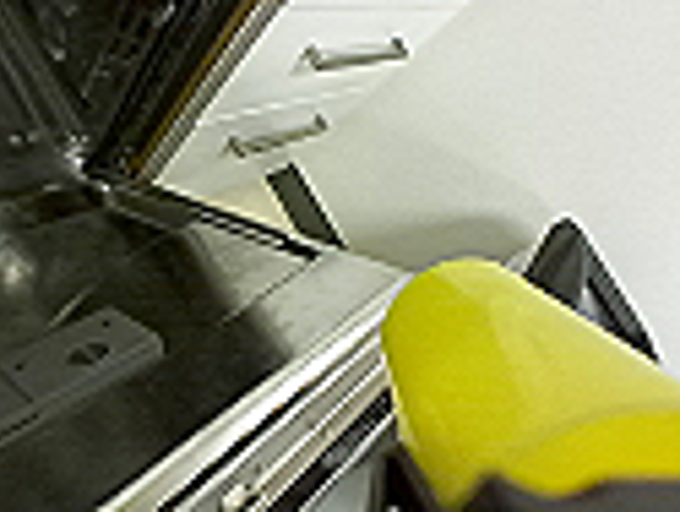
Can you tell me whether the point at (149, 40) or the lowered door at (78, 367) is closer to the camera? the lowered door at (78, 367)
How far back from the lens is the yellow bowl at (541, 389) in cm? 10.9 cm
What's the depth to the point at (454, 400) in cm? 11.9 cm
